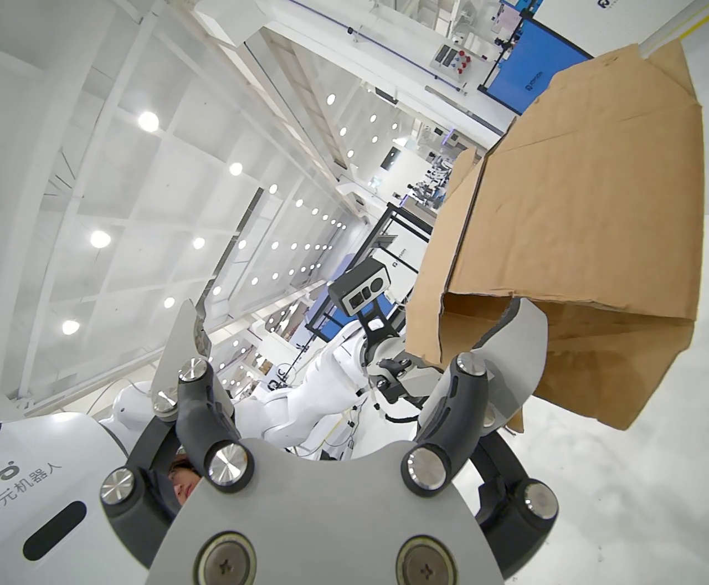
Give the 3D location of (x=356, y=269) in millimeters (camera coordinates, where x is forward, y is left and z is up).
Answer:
(295, -17, 15)

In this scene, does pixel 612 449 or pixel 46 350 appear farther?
pixel 46 350

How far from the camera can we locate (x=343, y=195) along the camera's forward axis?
20.830 ft

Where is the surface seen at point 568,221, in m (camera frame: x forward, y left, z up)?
(0.111, -0.102, 0.027)

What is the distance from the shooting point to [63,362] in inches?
135.93

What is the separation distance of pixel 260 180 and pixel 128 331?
3339 mm

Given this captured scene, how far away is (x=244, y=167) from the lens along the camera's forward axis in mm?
4456

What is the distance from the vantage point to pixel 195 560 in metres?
0.042

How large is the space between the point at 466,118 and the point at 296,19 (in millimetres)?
2285

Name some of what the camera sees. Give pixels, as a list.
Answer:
- carton (581,220)

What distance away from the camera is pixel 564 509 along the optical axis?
0.235m

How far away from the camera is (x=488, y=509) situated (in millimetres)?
69

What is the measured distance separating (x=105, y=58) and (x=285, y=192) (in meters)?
3.411

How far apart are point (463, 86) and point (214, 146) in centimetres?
346.8

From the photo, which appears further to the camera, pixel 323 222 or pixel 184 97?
pixel 323 222

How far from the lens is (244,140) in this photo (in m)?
4.196

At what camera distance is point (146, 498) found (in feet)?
0.201

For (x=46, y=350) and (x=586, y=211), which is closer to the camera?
(x=586, y=211)
